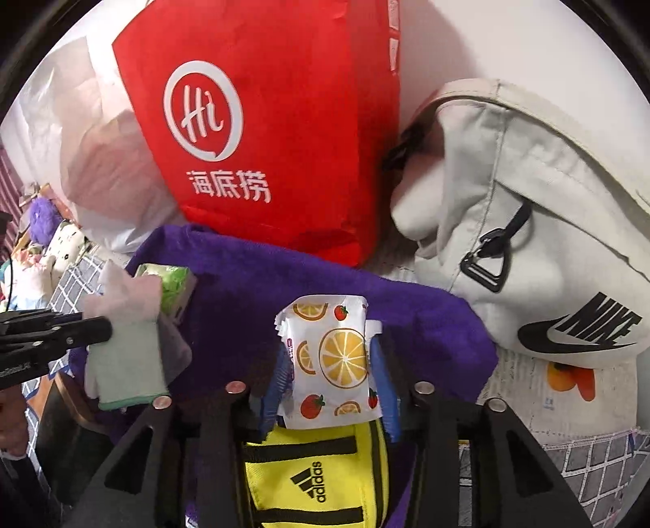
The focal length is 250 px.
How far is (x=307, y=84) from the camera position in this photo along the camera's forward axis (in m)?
0.102

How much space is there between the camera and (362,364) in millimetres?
110

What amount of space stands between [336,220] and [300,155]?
0.172 ft

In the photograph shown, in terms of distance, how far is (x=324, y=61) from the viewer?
89 mm

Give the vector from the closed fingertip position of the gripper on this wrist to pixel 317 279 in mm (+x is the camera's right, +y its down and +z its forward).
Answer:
(-11, -34, 64)

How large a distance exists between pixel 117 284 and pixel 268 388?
6.54 inches

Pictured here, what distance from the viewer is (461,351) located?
0.141 metres

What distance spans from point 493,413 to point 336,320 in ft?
0.260

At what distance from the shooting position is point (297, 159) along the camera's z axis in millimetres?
142

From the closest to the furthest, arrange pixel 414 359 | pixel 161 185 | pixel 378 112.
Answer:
1. pixel 378 112
2. pixel 414 359
3. pixel 161 185

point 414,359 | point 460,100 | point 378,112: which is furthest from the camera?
point 414,359

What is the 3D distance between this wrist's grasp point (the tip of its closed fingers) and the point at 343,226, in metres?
0.086

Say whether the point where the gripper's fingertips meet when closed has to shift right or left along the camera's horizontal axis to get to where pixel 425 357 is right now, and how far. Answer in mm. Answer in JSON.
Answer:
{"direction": "right", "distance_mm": 63}

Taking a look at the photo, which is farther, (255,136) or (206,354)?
(206,354)

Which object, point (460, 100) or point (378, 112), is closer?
point (460, 100)

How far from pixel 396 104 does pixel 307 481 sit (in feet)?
0.868

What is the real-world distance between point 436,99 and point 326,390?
17.4 centimetres

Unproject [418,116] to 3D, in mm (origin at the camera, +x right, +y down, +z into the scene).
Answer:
(65, -117, 148)

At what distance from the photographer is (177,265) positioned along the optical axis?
238 mm

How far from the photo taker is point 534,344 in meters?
0.137

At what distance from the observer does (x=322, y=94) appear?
0.104 meters

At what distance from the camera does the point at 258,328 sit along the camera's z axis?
0.198m

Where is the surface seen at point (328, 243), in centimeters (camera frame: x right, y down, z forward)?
(-0.1, -2.6, 19.2)

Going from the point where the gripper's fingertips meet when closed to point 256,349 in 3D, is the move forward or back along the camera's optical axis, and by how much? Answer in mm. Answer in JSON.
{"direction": "forward", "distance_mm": 58}

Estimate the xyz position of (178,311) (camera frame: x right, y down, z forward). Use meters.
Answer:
(-0.138, 0.032, 0.197)

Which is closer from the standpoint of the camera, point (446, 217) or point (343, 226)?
point (446, 217)

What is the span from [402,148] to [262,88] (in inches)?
4.87
